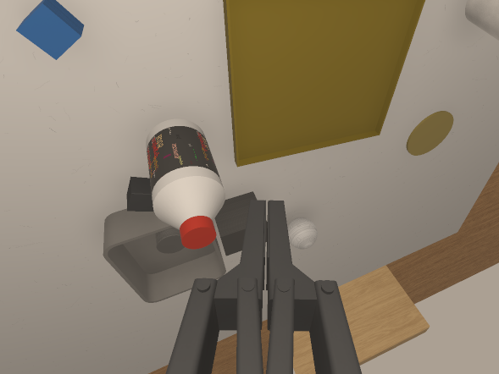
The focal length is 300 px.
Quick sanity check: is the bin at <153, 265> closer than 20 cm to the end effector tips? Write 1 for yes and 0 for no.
0
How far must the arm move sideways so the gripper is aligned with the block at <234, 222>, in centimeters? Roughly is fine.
5 cm to the left
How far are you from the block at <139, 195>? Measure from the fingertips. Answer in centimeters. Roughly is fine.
Approximately 25 cm
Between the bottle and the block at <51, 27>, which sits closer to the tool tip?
The bottle
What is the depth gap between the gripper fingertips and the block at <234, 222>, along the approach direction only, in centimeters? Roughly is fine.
Approximately 19 cm
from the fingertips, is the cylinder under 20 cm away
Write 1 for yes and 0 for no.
0
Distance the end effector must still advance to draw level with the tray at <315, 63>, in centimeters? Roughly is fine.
Approximately 25 cm
